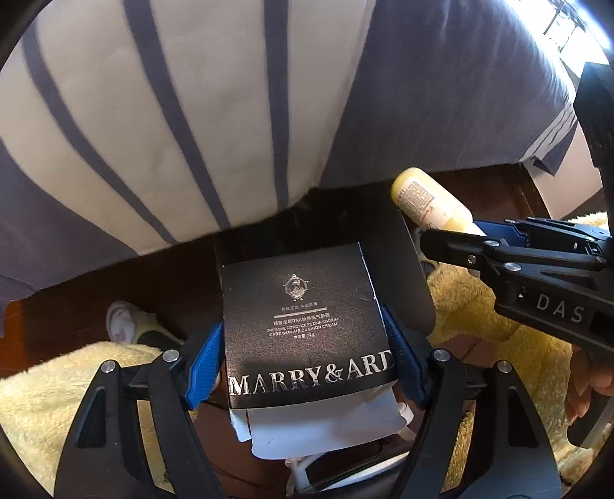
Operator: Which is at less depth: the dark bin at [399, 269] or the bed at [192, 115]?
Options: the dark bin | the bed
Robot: the bed
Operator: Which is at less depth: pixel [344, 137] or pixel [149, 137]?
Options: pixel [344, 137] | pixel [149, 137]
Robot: pixel [149, 137]
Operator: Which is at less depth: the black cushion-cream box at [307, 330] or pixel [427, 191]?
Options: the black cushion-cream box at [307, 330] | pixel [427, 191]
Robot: the black cushion-cream box at [307, 330]
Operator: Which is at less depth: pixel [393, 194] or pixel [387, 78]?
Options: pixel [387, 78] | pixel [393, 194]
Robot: pixel [387, 78]
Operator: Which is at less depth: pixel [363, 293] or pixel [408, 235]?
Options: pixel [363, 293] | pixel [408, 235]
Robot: pixel [363, 293]
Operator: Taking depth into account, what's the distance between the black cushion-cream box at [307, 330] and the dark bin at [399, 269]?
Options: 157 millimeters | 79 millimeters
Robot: 157 millimeters
